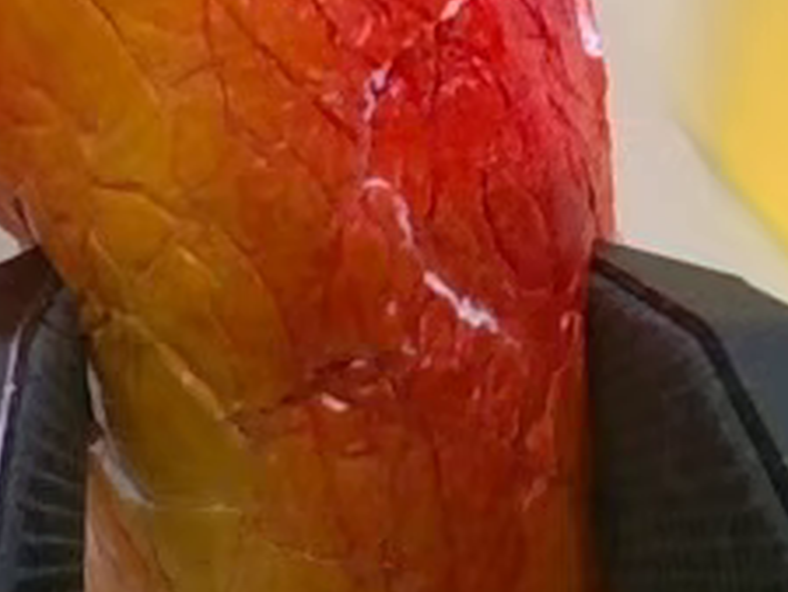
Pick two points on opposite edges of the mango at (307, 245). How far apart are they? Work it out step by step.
Real size ≈ 3.4 cm
Edges: (78, 303), (612, 170)
Apparent size = √((612 - 78)² + (303 - 170)²) = 550 px
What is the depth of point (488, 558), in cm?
8.1
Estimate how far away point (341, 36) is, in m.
0.077
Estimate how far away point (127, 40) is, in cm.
7.8
